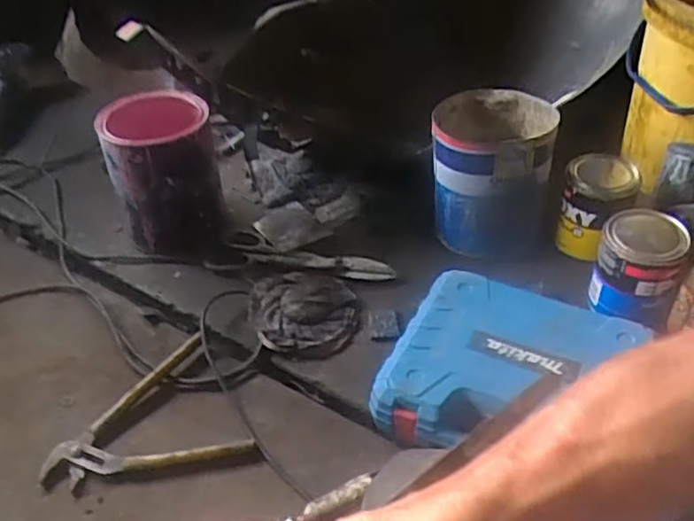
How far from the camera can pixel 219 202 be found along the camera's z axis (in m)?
1.016

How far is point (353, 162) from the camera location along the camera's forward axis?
1.027 metres

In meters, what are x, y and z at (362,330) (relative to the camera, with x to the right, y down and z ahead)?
(0.020, 0.093, 0.865)

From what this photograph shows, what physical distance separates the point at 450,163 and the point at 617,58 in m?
0.368

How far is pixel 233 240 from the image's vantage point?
1020 mm

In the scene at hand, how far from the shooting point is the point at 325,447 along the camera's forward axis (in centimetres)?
76.1

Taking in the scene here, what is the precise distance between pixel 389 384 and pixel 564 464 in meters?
0.454

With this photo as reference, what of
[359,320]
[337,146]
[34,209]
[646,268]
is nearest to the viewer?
[646,268]

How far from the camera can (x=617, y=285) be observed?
811 mm

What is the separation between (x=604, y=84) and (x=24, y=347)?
933 millimetres

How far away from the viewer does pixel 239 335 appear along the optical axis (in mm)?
880

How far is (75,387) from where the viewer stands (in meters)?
0.834

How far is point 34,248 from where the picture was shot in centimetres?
108.0

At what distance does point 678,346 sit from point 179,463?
589 millimetres

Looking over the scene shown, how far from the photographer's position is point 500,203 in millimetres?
902

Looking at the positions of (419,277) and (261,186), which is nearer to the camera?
(419,277)

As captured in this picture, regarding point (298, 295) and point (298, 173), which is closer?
point (298, 295)

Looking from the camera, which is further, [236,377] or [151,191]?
[151,191]

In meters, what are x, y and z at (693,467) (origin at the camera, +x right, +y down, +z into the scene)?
(0.149, 0.089, 0.283)

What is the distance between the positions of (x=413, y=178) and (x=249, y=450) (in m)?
0.493

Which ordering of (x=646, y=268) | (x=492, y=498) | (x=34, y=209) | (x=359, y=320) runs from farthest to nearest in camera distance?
(x=34, y=209) → (x=359, y=320) → (x=646, y=268) → (x=492, y=498)

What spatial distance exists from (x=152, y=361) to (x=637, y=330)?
1.970ft

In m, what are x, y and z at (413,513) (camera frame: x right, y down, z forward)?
(0.027, 0.104, 0.269)
